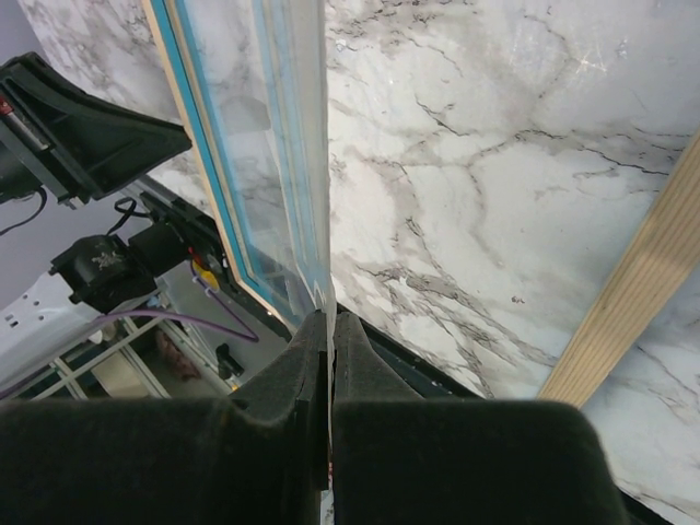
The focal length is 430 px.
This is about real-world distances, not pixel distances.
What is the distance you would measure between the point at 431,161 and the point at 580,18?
88 millimetres

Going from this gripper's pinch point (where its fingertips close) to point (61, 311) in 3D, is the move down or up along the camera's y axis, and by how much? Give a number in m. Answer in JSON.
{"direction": "down", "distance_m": 0.033}

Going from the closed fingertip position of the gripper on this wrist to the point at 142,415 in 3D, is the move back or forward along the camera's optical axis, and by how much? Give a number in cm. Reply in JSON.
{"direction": "back", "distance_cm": 11.6}

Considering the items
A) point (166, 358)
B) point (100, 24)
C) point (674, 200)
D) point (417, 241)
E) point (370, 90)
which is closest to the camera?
point (674, 200)

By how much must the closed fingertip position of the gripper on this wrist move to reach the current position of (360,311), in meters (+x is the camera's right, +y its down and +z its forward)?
(0.012, 0.019, 0.207)

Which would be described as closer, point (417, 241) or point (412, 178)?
point (412, 178)

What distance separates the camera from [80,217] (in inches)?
29.71

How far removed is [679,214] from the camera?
14.4cm

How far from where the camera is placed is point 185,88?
1.060 ft

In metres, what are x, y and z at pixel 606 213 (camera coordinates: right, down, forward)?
(0.098, -0.020, 0.164)

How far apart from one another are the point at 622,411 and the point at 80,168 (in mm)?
398

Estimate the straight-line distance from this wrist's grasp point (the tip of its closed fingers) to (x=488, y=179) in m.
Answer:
0.099

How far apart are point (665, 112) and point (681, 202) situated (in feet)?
0.101

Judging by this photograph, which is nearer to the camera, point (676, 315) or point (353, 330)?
point (353, 330)

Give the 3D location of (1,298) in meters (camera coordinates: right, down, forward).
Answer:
(-0.590, 0.056, 0.713)

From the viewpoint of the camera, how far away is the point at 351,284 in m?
0.341

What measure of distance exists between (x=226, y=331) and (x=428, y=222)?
545mm

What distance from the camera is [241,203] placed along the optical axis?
1.318ft

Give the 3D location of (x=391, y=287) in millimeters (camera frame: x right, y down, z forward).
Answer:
(27, 16, 302)

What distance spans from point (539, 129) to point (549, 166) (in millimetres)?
15

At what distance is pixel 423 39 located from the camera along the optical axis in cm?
17.6

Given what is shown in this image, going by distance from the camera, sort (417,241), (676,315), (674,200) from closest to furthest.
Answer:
1. (674,200)
2. (676,315)
3. (417,241)

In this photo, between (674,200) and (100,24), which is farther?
(100,24)

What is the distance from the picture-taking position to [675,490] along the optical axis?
22.0 centimetres

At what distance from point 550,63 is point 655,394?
154 millimetres

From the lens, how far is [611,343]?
0.193 metres

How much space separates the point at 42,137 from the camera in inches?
12.33
